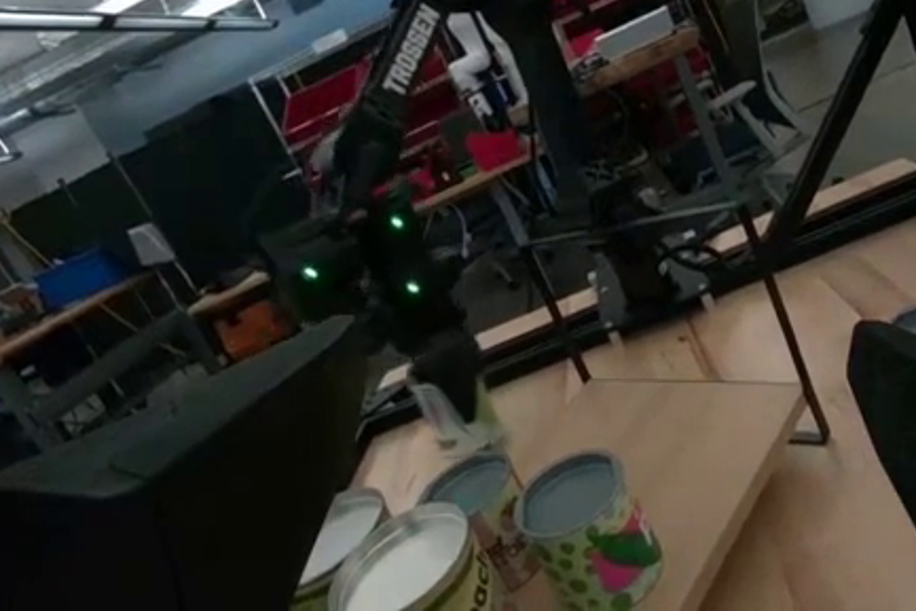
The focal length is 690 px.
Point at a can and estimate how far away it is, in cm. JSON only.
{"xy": [584, 525], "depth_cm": 34.9}
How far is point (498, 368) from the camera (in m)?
0.794
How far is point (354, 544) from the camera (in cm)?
34.1
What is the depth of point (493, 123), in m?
3.043
